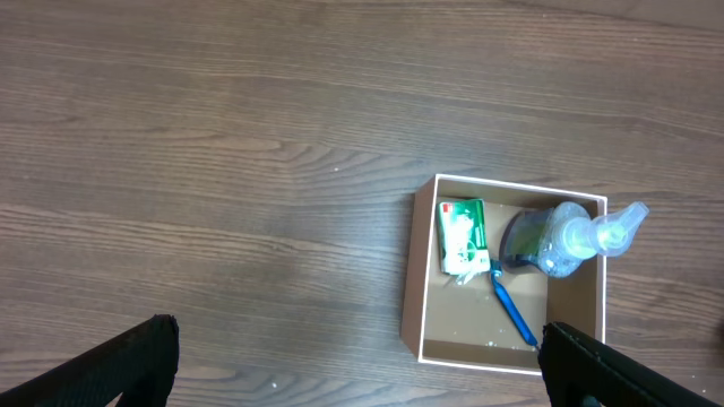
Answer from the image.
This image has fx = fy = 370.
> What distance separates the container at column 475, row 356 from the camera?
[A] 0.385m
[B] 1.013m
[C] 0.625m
A
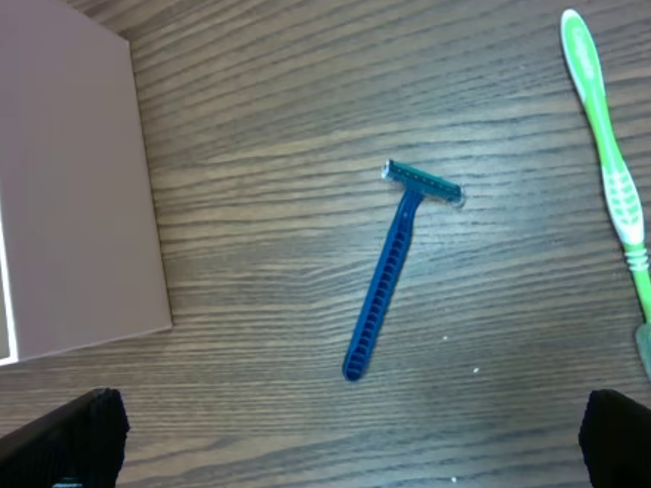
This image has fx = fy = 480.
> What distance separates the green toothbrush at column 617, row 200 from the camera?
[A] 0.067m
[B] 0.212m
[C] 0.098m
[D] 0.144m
B
